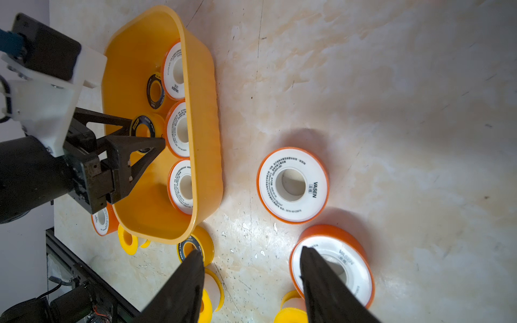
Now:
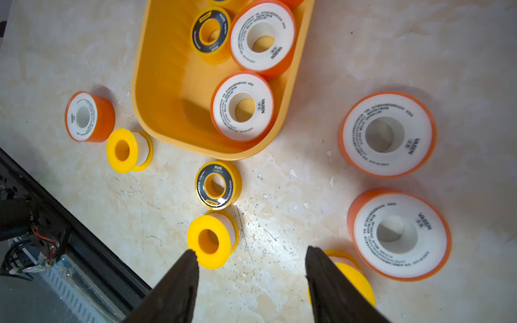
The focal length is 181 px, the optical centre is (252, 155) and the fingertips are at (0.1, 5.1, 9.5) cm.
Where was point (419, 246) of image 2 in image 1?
[350, 281]
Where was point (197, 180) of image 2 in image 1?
[178, 249]
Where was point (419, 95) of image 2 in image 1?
[317, 135]
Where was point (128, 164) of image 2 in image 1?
[133, 246]
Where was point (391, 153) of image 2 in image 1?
[299, 200]
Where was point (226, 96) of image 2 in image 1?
[176, 181]
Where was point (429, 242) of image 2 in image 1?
[356, 276]
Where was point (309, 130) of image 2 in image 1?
[246, 186]
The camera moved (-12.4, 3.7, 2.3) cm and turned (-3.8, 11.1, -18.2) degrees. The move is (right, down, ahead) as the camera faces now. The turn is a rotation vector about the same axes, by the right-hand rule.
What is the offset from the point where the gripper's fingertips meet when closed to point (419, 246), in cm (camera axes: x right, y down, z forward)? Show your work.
Same point in image 1: (350, 281)
Lens distortion: small
Without the rotation = (350, 281) rotated by (3.8, -11.1, 18.2) degrees = (269, 274)
Shift in x = 269 - 419 = -150 px
Pixels from centre = 269 - 252 = 17 px
Depth = (focal length * move right - pixels from centre * move ahead) / shift = (181 * (-12.4) - 17 * 2.3) / (-150) = (-2244.4 - 39.1) / (-150) = -2283.5 / (-150) = 15.2 cm
Right of the camera: about 14.0 cm
Down from the camera: about 7.1 cm
Offset = (right, down, depth) - fingertips = (14.0, 7.1, 15.2) - (0.1, 5.1, 9.5) = (13.9, 2.0, 5.7) cm
Between the fingers? no
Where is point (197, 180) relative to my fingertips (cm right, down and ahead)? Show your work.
Same point in image 1: (178, 249)
Lens distortion: small
Without the rotation = (178, 249) rotated by (3.8, -11.1, 18.2) degrees = (109, 209)
Shift in x = 109 - 197 = -88 px
Pixels from centre = 109 - 252 = -143 px
Depth = (focal length * move right - pixels from centre * move ahead) / shift = (181 * (-12.4) - (-143) * 2.3) / (-88) = (-2244.4 - (-328.9)) / (-88) = -1915.5 / (-88) = 21.8 cm
Right of the camera: about -6.6 cm
Down from the camera: about 2.7 cm
Offset = (right, down, depth) - fingertips = (-6.6, 2.7, 21.8) - (0.1, 5.1, 9.5) = (-6.7, -2.4, 12.3) cm
Between the fingers? no
